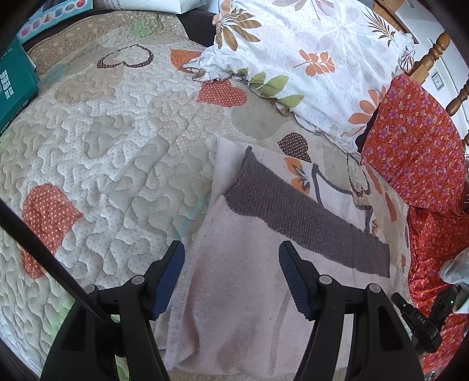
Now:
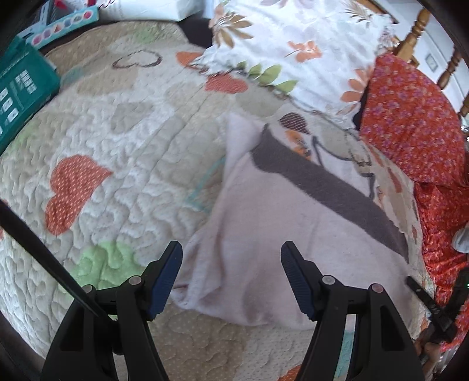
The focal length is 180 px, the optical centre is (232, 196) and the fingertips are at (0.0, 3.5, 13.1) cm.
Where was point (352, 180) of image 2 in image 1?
[349, 216]
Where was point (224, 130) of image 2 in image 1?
[213, 157]
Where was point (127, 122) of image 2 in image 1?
[101, 143]
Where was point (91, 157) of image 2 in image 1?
[61, 188]
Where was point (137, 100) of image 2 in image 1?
[116, 113]
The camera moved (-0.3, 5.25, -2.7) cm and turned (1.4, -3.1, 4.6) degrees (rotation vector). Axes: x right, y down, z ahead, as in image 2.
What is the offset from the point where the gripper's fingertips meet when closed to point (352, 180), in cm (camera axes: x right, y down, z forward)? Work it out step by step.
Same point in image 1: (349, 216)
Lens distortion: too large to triangulate
Depth ≈ 27.2 cm
Right of the camera ≈ 21.7 cm
Down from the camera ≈ -3.0 cm
Offset = (right, down, depth) - fingertips = (21.7, -3.0, 27.2) - (0.0, 3.5, 13.1) = (21.7, -6.5, 14.1) cm
Between the fingers? no
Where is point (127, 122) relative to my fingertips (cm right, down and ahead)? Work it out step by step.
Same point in image 1: (101, 143)
Lens distortion: too large to triangulate
Depth ≈ 18.9 cm
Right of the camera ≈ -13.5 cm
Down from the camera ≈ -9.5 cm
Offset = (right, down, depth) - fingertips = (-13.5, -9.5, 18.9) - (0.0, 3.5, 13.1) = (-13.5, -13.0, 5.8) cm
Between the fingers? no
